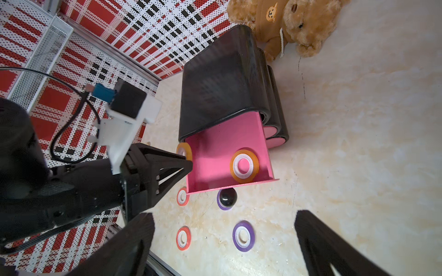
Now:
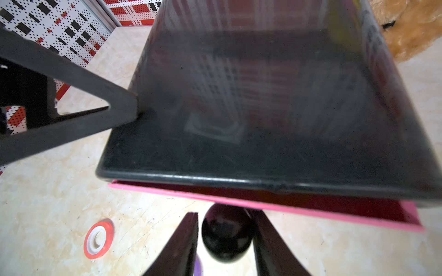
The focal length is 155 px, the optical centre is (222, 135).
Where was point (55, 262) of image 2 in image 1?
[166, 214]
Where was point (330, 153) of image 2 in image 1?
[233, 108]
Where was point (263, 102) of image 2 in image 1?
[219, 101]
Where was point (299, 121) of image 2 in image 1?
[227, 103]
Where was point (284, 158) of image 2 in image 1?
[224, 114]
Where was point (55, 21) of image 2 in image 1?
hidden
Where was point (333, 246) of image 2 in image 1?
[299, 159]
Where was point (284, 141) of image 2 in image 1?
[224, 110]
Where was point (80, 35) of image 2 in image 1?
hidden
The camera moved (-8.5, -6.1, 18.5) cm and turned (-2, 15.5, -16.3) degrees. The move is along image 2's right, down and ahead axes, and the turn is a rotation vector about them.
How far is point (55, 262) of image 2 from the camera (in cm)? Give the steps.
Same point in image 1: (166, 214)
Lens distortion: small, but non-square pixels can throw off triangulation
Depth ≈ 28.0 cm
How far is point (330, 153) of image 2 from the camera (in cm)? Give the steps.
Same point in image 1: (233, 108)
Lens distortion: small
Corrected for the turn = (233, 108) rotated by (2, -15.5, 16.3) degrees = (199, 100)
Parallax in x = 199 − 330 = -131 px
Pixels from centre = 199 − 222 = -23 px
Depth = (focal length × move right − pixels from centre × move ahead) ÷ parallax = (155 × (-8.5) − (-23) × 18.5) ÷ (-131) = (-1317.5 − (-425.5)) ÷ (-131) = -892 ÷ (-131) = 6.8 cm
